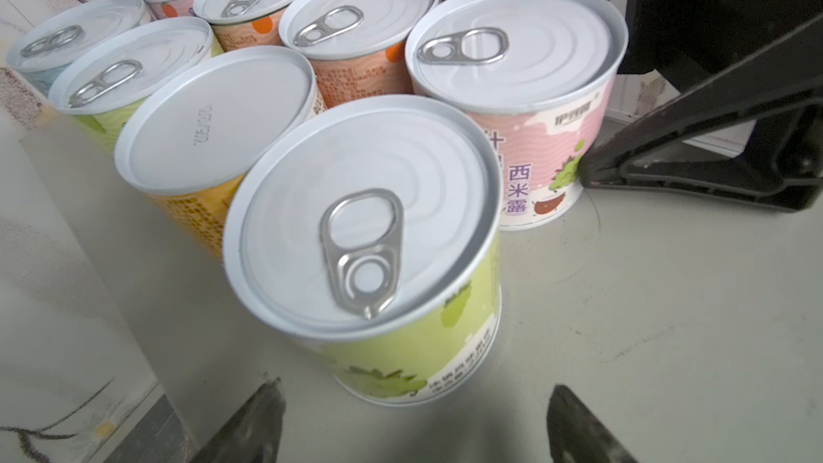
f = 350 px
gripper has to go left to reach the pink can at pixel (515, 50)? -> Nope
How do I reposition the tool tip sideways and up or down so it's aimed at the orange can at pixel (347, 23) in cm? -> 2.7 centimetres to the left and 8.2 centimetres up
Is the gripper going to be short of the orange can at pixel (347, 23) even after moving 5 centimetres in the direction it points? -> Yep
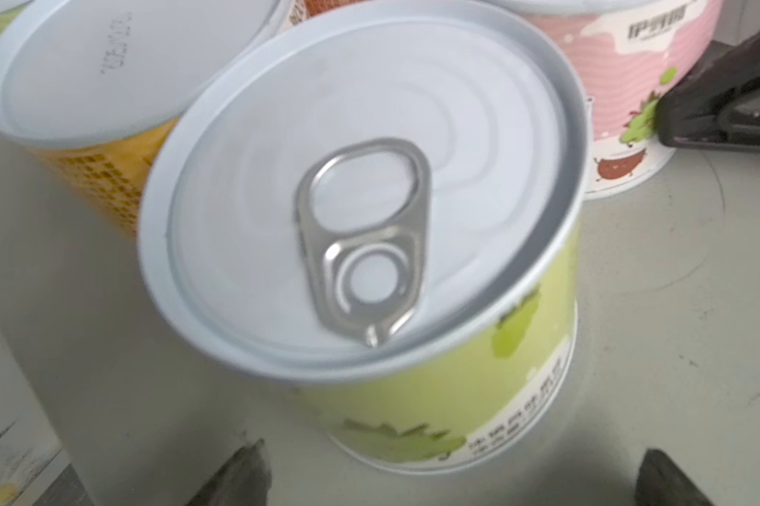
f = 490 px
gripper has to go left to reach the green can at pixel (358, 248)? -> Yep
